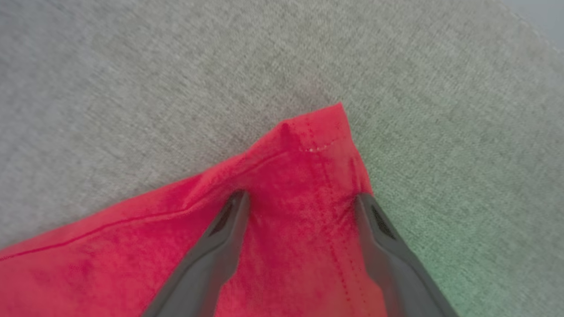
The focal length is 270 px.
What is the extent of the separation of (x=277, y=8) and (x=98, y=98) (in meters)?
0.081

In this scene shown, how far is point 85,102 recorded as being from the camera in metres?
0.112

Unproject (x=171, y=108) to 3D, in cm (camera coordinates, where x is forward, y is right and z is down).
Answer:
(11.2, -4.4, -2.0)

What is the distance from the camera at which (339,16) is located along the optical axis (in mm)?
112

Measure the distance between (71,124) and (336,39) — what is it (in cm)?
11.3

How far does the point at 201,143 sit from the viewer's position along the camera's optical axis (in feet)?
0.368

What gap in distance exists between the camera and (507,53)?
114mm

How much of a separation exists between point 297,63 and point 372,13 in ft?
0.128

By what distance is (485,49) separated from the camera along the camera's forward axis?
11.3 cm

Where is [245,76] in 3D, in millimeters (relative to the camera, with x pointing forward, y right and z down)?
(112, -15, -33)

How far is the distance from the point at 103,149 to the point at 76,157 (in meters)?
0.011

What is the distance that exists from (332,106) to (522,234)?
0.102 metres

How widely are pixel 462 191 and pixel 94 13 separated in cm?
17.0

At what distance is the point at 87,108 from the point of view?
112 mm

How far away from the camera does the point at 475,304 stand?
0.376 feet

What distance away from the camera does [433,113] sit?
11.4cm

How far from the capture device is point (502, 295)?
114 mm

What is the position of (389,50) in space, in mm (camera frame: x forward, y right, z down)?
(113, 46, -46)
